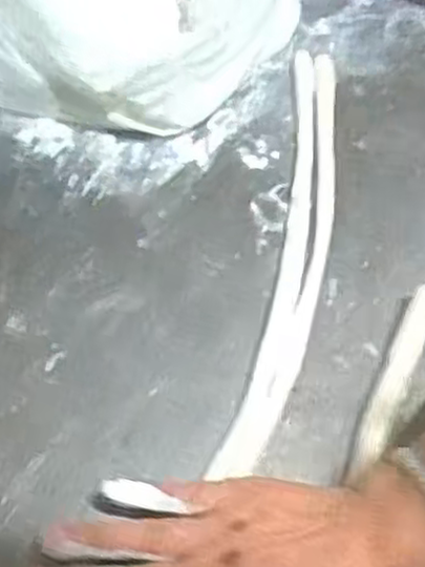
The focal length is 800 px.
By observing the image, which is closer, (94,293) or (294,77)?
(94,293)

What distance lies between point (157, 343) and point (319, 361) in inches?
4.07

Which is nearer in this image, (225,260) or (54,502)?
(54,502)

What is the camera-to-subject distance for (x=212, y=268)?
0.542 metres

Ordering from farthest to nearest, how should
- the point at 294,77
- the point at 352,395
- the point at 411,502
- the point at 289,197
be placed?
the point at 294,77 → the point at 289,197 → the point at 352,395 → the point at 411,502

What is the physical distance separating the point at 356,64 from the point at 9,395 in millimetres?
383

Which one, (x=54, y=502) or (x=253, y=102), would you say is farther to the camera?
(x=253, y=102)

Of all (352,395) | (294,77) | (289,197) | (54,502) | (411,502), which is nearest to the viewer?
(411,502)

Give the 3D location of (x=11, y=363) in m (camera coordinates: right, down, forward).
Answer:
(-0.125, 0.049, 0.506)

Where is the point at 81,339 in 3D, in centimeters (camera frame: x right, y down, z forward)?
(-8.3, 3.5, 51.4)

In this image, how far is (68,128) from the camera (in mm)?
595

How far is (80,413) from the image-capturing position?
1.607ft

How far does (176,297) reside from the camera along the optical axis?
528mm

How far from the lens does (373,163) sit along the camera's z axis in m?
0.600

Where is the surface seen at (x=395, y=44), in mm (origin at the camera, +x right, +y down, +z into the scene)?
(156, -204, 671)

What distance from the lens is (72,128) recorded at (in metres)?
0.595

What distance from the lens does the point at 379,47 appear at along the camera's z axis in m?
0.670

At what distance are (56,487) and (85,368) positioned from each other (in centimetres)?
7.4

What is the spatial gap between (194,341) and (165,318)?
0.025m

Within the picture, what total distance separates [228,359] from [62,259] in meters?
0.131

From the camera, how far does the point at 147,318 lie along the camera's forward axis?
0.520 metres

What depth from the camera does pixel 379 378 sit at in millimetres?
517

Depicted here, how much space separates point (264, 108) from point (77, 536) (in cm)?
34.7
